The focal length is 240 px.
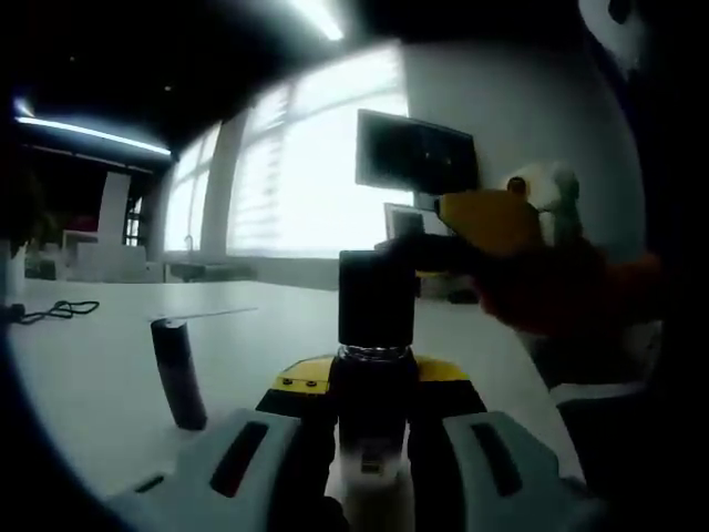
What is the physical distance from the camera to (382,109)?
51.10 inches

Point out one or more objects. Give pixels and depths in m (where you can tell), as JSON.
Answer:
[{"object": "dark cylinder", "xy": [177, 371], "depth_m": 0.105}, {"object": "cosmetic bottle", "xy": [371, 466]}, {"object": "white table", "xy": [100, 377]}, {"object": "black cable", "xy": [55, 311]}]

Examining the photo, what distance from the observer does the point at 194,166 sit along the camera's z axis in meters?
2.365

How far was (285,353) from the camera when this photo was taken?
30.9 cm

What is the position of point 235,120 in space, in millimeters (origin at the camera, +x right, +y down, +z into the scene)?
(-1434, -1567, 2006)

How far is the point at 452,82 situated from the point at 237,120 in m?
2.194

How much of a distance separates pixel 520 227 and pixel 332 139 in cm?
161.6

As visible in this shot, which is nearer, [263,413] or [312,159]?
[263,413]

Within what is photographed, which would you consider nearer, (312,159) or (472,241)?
(472,241)

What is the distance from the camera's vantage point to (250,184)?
1.806 metres

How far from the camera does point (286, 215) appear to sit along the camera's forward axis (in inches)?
63.47

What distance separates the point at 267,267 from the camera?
5.531 ft

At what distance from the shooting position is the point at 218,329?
380mm

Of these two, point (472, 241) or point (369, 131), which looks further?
point (369, 131)

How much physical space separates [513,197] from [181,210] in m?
3.582

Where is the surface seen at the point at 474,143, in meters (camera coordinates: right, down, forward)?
(0.603, -0.631, 1.059)

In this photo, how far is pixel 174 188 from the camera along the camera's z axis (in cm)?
267.0

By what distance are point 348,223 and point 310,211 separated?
1.003ft
